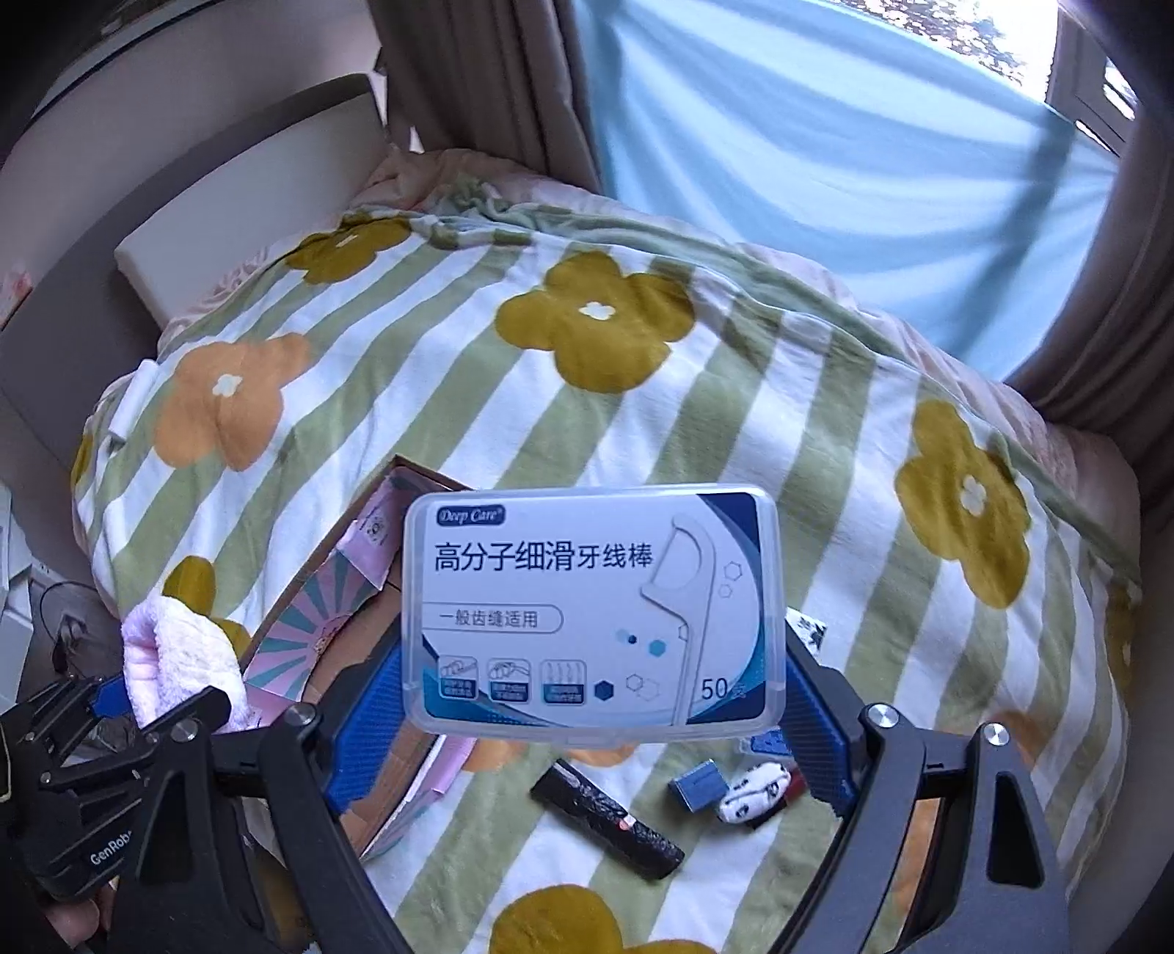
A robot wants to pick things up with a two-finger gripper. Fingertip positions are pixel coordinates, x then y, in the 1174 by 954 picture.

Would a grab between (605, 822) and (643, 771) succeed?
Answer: No

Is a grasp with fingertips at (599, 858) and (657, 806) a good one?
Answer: Yes

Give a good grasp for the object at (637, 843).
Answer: [[588, 843], [632, 798]]

